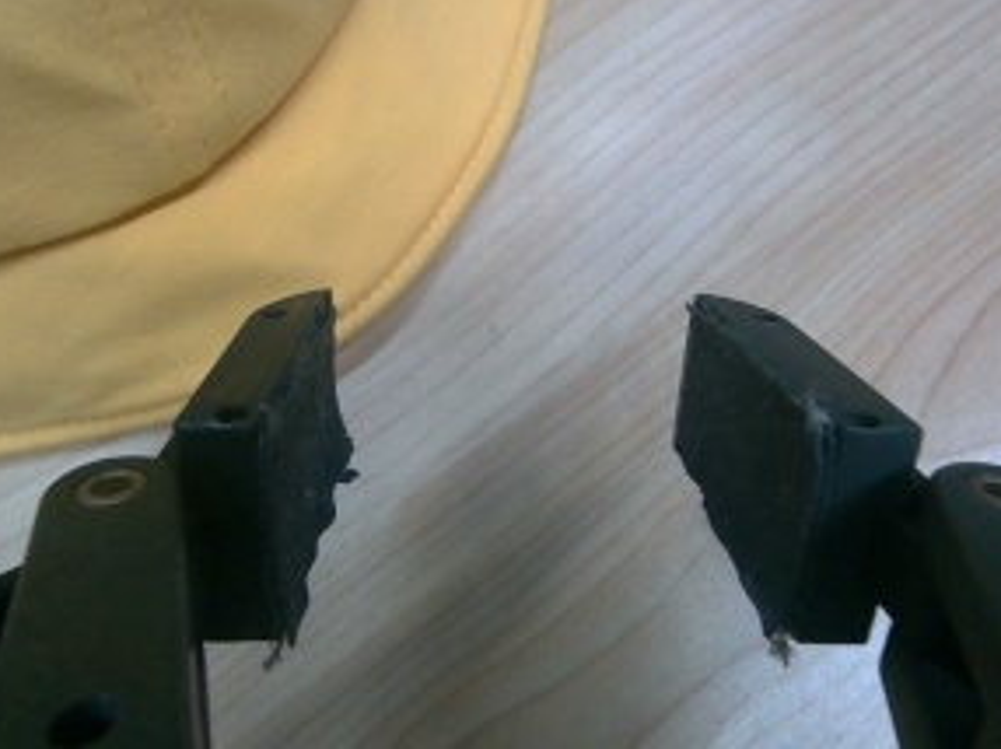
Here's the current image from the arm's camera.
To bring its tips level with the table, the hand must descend 26mm.
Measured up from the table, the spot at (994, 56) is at 0mm.
